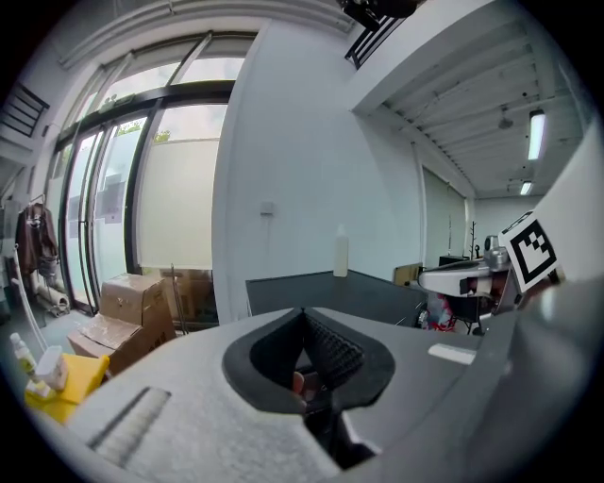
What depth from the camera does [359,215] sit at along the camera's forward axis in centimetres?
118.2

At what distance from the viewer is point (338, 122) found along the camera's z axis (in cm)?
107.5

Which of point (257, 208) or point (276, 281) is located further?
point (257, 208)

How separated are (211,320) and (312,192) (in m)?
1.561

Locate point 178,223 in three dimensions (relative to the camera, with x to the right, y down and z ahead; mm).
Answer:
(-1060, -157, 995)

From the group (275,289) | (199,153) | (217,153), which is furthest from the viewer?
(199,153)

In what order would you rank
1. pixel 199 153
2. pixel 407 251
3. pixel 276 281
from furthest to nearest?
pixel 407 251
pixel 199 153
pixel 276 281

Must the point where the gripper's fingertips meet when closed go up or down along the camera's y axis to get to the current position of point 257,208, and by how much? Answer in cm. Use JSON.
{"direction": "up", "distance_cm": 27.2}

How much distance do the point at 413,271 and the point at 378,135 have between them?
1.651 m

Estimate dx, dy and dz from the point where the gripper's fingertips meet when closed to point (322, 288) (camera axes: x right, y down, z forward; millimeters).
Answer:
(73, 134, 437)

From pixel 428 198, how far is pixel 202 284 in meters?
3.291

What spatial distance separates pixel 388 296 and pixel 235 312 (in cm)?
96.7

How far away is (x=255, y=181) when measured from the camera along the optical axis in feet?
2.964

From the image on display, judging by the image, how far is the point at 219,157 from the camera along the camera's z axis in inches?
31.49

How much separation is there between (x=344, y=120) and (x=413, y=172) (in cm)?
113.9

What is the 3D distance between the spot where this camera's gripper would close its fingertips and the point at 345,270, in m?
0.609

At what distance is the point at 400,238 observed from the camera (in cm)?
139.2

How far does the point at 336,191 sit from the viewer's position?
1.098 m

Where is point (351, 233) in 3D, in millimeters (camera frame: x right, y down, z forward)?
(420, -66, 1165)

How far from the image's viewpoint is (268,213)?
947 millimetres

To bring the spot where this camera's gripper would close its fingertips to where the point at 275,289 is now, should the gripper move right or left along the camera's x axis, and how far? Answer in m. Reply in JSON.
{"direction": "left", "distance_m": 0.113}

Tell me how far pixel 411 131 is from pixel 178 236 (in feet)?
9.501

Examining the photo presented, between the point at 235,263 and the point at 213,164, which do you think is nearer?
the point at 235,263

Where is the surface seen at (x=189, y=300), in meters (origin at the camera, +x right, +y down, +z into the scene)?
(-1.165, 0.614, 1.181)

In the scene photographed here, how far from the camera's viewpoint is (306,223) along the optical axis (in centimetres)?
103.5

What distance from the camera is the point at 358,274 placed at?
0.725 meters

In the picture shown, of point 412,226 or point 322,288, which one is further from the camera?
point 412,226
